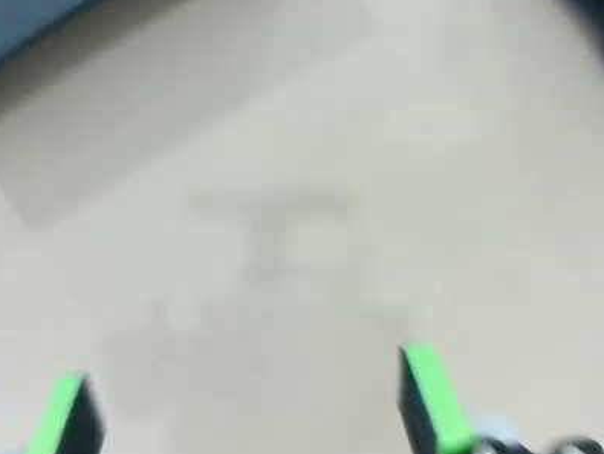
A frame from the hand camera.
1. How far back from the lens is the spot at pixel <173, 262>? I need it in cm. A rough figure will do.
28 centimetres.
2. Straight-line distance, the spot at pixel <525, 84> to the spot at pixel <173, 262>? I need it in cm. A rough figure will do.
22 centimetres.
3. From this vantage point, how far off is the spot at pixel <525, 84>? I need it in cm. A rough figure will do.
29 centimetres.
4. At what distance from the camera does the spot at pixel <243, 129> appear? I need it in cm. A rough figure will do.
29 centimetres.
5. What is the distance between the camera and the spot at pixel <266, 205>? I need it in cm. A rough figure will do.
29 centimetres.
6. How far back from the lens is the spot at pixel <358, 126>? I need it in cm. A rough figure will do.
29 centimetres.
